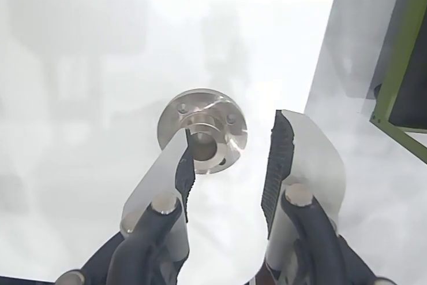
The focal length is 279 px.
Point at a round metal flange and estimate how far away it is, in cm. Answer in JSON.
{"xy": [214, 113], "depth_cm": 16.4}
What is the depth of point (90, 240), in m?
0.21
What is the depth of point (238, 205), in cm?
20.3
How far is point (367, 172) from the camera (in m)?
0.92
